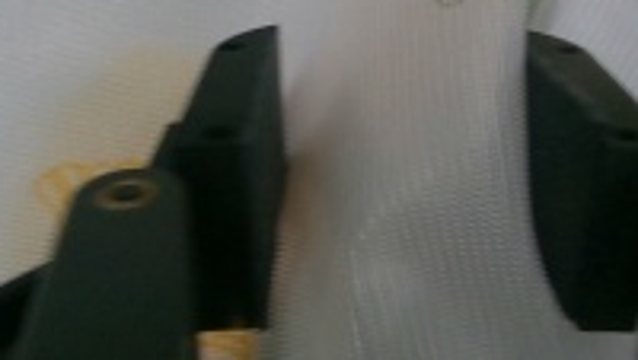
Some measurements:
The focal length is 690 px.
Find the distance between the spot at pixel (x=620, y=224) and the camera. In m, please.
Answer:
Around 0.073 meters
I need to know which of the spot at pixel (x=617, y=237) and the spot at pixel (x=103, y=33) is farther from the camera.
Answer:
The spot at pixel (x=103, y=33)
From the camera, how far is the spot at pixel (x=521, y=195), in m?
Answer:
Around 0.087 meters
